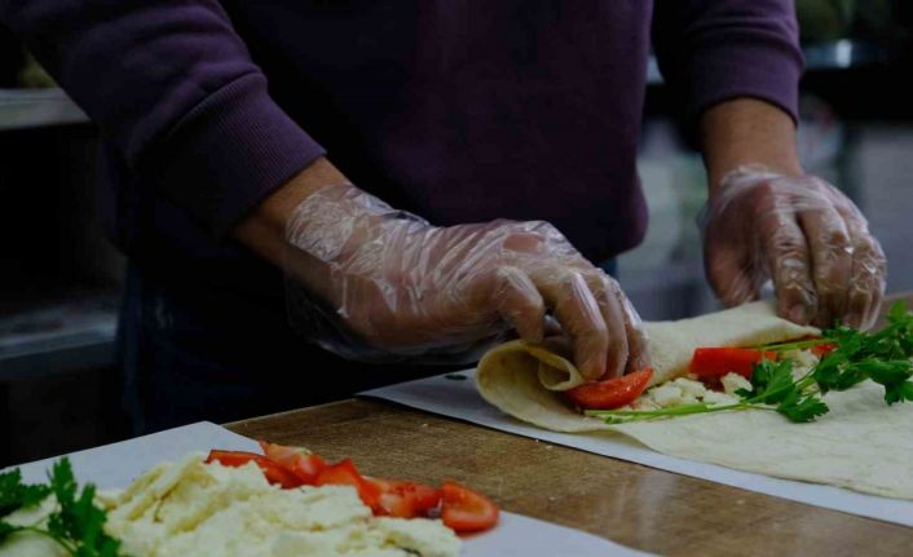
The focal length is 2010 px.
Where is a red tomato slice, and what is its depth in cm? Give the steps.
Location: (260, 462)
Opposite edges: (210, 451), (303, 482)
Apparent size = sqrt((303 - 210)^2 + (482 - 451)^2) = 98 px
True size ≈ 4.3 cm
Depth = focal length * true size / apparent size = 2010 * 4.3 / 98 = 88.2 cm
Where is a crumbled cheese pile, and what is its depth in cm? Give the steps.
Location: (710, 396)
Opposite edges: (630, 406), (817, 361)
Apparent size = sqrt((817 - 630)^2 + (406 - 361)^2) = 192 px
True size ≈ 9.9 cm
Depth = focal length * true size / apparent size = 2010 * 9.9 / 192 = 103.6 cm
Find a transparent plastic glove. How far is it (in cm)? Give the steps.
Location: (446, 286)
Opposite edges: (289, 260), (638, 319)
Apparent size = sqrt((638 - 289)^2 + (319 - 260)^2) = 354 px
True size ≈ 17.9 cm
Depth = focal length * true size / apparent size = 2010 * 17.9 / 354 = 101.6 cm
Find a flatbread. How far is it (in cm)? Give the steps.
Location: (667, 350)
Opposite edges: (484, 397), (817, 330)
Apparent size = sqrt((817 - 484)^2 + (397 - 330)^2) = 340 px
True size ≈ 17.5 cm
Depth = focal length * true size / apparent size = 2010 * 17.5 / 340 = 103.5 cm
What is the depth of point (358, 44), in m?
1.112
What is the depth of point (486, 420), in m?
1.007
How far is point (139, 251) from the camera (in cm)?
115.0
